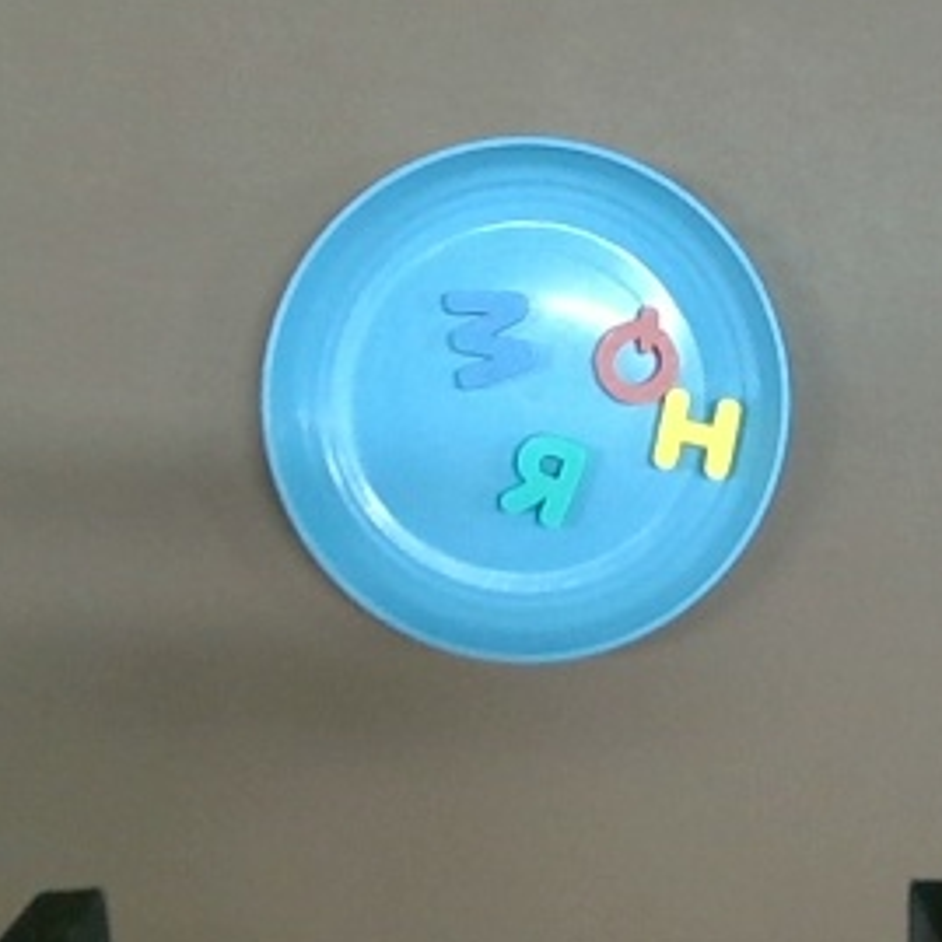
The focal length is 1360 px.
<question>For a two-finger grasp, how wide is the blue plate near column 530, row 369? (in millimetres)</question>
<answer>roughly 198 millimetres</answer>
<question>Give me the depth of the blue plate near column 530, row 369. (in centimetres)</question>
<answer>roughly 52.8 centimetres</answer>
